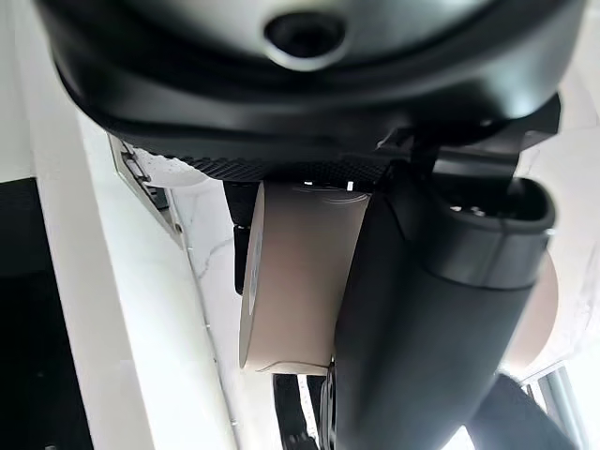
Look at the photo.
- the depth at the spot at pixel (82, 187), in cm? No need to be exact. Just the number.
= 24
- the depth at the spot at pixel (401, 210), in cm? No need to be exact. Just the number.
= 6
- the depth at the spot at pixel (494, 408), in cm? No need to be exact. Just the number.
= 7
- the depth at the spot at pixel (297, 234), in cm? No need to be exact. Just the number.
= 9
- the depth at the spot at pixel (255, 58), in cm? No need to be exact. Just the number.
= 5
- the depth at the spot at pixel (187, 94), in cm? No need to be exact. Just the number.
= 5
